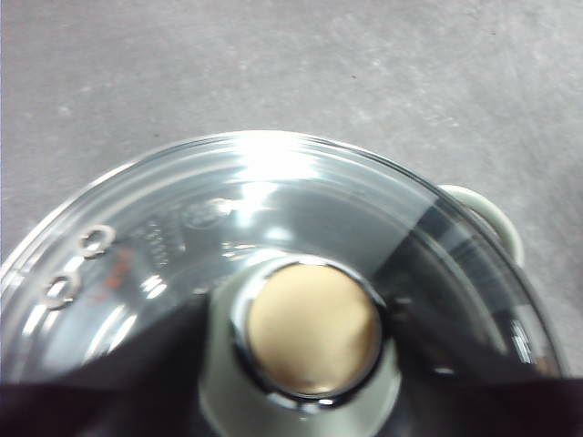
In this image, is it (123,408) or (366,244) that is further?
(366,244)

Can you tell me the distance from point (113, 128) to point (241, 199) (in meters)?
0.224

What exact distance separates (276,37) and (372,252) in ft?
1.123

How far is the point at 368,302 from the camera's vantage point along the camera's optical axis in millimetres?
125

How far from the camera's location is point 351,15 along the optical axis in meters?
0.514

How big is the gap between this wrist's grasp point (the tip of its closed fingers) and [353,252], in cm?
10.1

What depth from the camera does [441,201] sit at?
0.716ft

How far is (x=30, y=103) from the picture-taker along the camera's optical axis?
1.268 ft

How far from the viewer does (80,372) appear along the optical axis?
3.26 inches

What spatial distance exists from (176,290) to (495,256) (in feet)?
0.541

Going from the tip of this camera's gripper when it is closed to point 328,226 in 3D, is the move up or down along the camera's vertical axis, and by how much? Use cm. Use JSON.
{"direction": "up", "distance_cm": 2.3}

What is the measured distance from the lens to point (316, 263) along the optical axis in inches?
5.12

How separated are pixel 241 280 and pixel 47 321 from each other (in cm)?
10.4

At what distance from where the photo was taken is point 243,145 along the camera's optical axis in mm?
220

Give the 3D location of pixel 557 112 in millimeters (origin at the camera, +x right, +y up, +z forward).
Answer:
(292, 120, 467)

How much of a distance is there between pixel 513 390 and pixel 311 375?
5.7 centimetres

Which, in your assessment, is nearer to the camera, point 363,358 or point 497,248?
point 363,358

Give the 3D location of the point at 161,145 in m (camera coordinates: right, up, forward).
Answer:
(-0.125, 0.068, 0.379)

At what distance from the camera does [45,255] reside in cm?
18.2

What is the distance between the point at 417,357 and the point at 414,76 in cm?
42.9

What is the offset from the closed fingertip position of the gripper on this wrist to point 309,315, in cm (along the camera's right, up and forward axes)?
(0.3, -0.1, -1.2)

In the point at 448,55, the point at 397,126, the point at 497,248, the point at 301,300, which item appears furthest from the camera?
the point at 448,55

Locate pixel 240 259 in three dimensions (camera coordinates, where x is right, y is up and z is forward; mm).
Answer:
(-32, -22, 227)

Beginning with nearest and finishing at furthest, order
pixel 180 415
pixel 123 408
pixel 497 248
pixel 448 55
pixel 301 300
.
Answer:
pixel 123 408 < pixel 180 415 < pixel 301 300 < pixel 497 248 < pixel 448 55

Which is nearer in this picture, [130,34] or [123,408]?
[123,408]

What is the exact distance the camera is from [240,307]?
121 mm

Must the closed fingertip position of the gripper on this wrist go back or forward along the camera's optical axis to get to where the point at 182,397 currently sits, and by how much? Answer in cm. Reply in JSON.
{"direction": "back", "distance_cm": 3.0}
